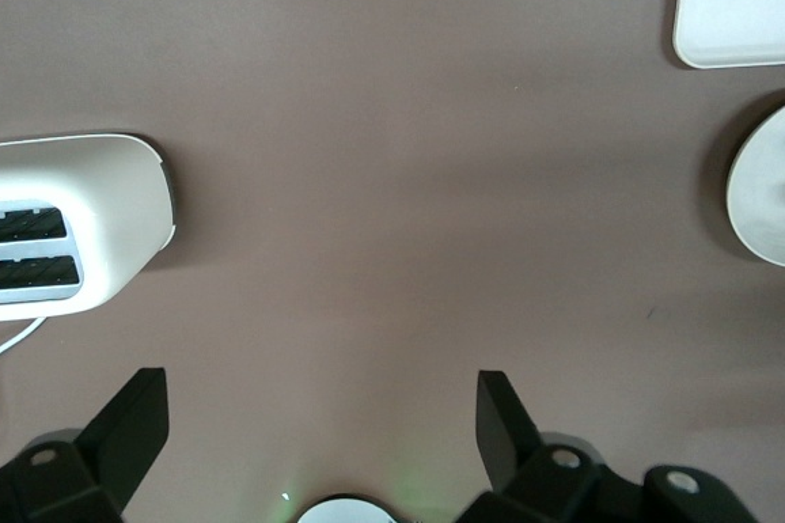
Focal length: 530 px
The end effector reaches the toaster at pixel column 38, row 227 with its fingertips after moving 10.4 inches left, 0.6 inches up and 11.4 inches forward.
